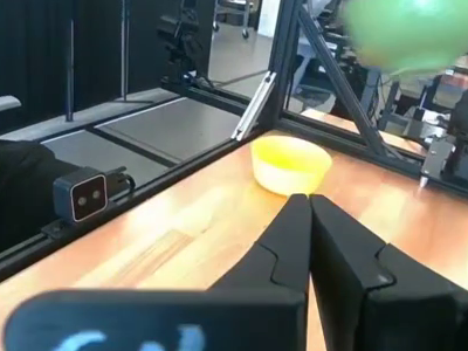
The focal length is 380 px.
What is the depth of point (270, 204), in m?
0.544
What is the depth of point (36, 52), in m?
2.287
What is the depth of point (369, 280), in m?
0.060
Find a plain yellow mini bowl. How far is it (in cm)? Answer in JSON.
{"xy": [287, 181], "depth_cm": 54.8}
